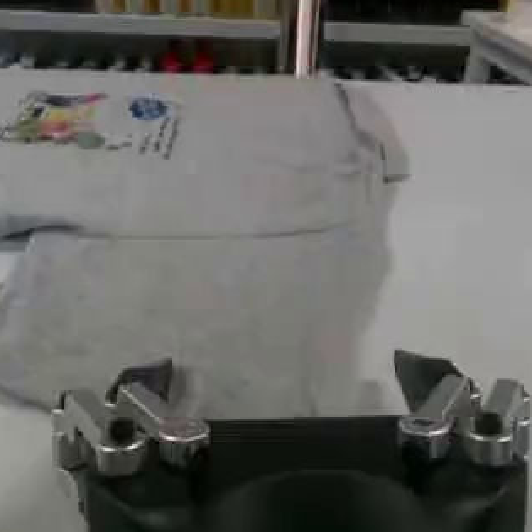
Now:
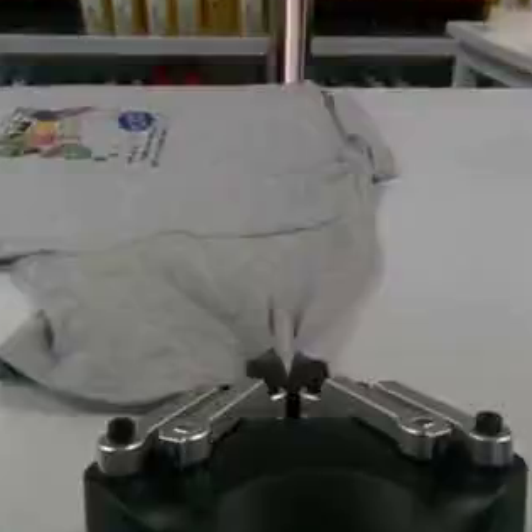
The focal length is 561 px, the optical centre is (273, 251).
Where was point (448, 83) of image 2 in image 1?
[462, 74]
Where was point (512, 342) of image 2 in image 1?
[522, 357]
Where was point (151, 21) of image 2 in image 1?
[162, 0]
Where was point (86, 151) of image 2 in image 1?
[99, 139]
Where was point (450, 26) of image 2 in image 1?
[465, 15]
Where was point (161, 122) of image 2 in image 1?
[174, 112]
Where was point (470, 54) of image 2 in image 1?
[485, 45]
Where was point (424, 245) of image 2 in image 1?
[436, 252]
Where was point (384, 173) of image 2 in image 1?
[396, 172]
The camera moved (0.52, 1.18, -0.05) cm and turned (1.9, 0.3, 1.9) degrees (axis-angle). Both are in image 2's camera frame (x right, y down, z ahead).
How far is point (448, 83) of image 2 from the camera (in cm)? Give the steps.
In image 1: (462, 74)
Lens distortion: small
Corrected for the turn = (462, 74) rotated by (-1.9, -0.3, -1.9) degrees = (451, 89)
Parallax in y = 89 − 83 = 6 px, too small to triangulate
Depth by eye ≈ 150.8 cm
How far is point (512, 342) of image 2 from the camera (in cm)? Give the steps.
In image 1: (522, 357)
Lens distortion: small
Corrected for the turn = (522, 357) rotated by (-1.9, -0.3, -1.9) degrees = (524, 368)
Parallax in y = 368 − 342 = 26 px
Pixels from centre = 368 − 251 = 117 px
Depth = (focal length × move down − pixels from centre × move ahead) / parallax = (561 × 1.18 − 117 × (-0.05)) / 26 = (661.98 − (-5.85)) / 26 = 667.83 / 26 = 25.7 cm
